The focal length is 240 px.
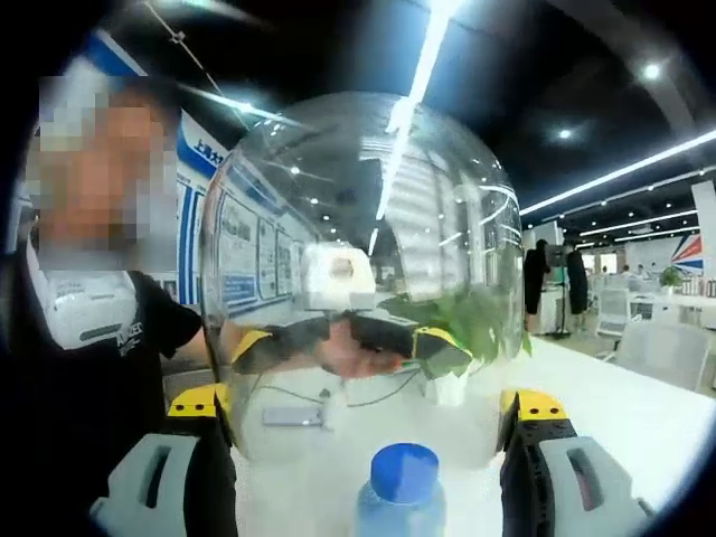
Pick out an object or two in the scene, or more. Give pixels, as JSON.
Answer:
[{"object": "blue-capped Mizone bottle", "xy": [401, 505]}, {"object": "white table", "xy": [627, 414]}, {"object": "glass dome cover", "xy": [358, 269]}]

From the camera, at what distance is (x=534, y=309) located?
3.263 m

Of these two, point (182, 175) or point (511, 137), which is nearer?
point (182, 175)

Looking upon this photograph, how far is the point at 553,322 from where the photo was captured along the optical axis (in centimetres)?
300.0

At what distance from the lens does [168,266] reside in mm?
1380

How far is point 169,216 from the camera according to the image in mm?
1358

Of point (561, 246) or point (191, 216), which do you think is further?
point (561, 246)

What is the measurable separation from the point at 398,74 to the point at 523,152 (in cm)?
202.4

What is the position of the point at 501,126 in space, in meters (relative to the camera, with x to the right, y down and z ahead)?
(1.612, -1.788, 2.083)

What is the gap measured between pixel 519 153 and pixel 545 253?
1.641 meters

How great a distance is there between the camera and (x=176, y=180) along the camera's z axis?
4.495ft

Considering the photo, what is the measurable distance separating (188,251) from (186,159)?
843 mm

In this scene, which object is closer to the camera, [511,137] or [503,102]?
[503,102]

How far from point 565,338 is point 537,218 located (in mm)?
2741

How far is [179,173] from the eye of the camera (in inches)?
54.80

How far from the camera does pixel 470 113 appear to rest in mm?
2021

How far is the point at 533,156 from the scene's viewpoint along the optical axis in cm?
238.3

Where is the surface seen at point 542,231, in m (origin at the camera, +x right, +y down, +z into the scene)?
(3.592, -0.917, 3.837)
